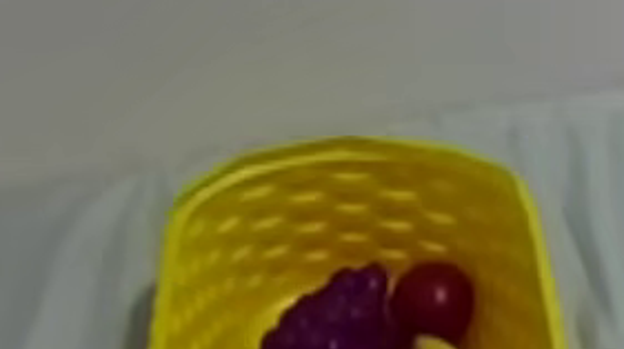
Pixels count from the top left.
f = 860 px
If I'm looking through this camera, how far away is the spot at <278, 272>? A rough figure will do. about 53 centimeters
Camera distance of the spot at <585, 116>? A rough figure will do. about 64 centimeters
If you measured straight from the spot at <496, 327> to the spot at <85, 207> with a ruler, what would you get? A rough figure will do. about 33 centimeters
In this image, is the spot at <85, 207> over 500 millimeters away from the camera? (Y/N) Y
